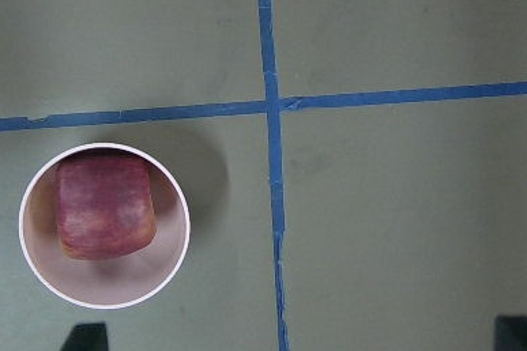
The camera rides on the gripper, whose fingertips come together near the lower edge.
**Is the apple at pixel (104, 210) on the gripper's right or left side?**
left

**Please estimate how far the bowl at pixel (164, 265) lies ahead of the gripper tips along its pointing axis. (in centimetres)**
around 30.0 centimetres

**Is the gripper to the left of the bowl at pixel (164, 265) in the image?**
no

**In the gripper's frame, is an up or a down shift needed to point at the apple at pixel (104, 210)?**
down

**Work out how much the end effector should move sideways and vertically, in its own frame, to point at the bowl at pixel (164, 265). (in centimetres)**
7.9 centimetres left, 9.2 centimetres down

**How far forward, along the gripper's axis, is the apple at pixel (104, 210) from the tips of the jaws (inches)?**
around 10.5 inches

